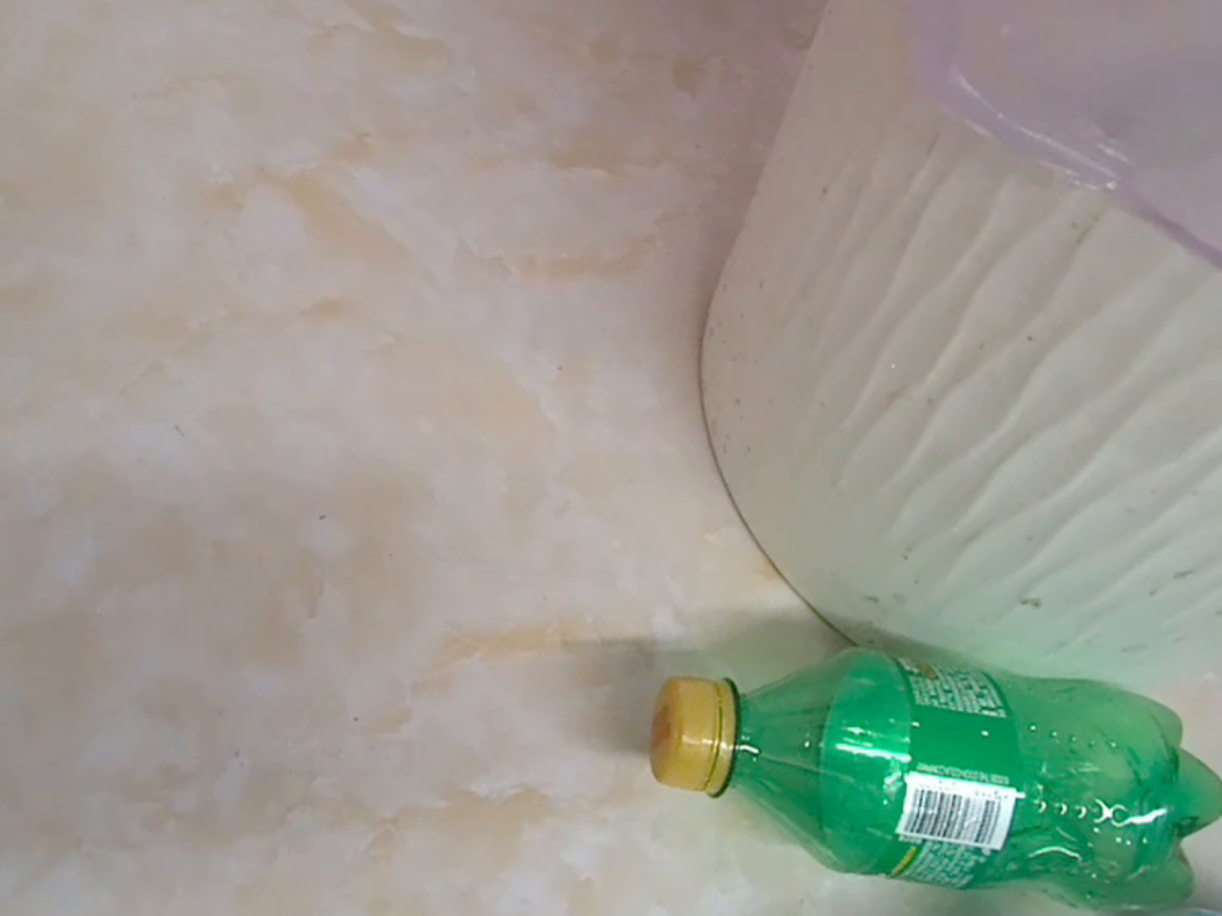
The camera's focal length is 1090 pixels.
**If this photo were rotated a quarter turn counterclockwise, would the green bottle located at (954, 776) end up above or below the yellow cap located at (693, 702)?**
above

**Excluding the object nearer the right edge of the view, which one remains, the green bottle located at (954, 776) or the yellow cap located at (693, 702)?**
the yellow cap

